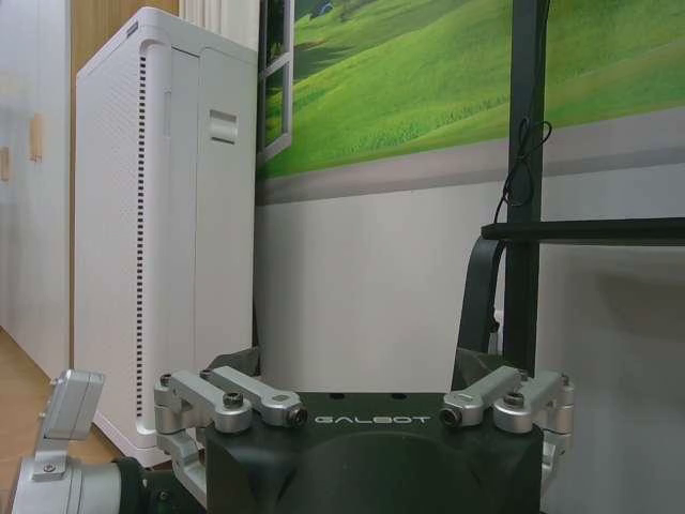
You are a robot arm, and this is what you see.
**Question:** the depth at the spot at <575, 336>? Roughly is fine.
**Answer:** 73cm

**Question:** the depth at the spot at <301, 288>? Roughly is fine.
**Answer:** 126cm

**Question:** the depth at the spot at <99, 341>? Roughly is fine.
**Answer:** 109cm

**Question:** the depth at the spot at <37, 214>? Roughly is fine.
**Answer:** 155cm

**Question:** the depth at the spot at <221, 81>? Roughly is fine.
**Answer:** 100cm

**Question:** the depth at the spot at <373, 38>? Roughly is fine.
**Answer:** 105cm

